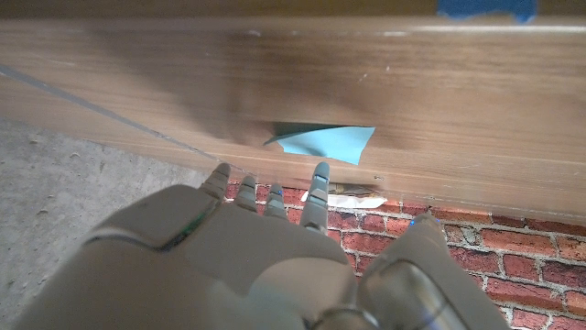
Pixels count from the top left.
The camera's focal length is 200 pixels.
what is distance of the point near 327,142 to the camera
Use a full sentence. The point near 327,142 appears at a camera distance of 6 inches.
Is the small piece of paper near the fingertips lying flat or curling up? It is curling up, with its edges lifted off the surface.
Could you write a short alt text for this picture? A grey robotic hand reaches toward a light-blue piece of paper on a wood-grain surface, with red brick beyond.
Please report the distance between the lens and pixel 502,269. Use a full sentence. Pixel 502,269 appears at a camera distance of 24 inches.
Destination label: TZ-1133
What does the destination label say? It says TZ-1133.
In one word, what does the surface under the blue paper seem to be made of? Wood
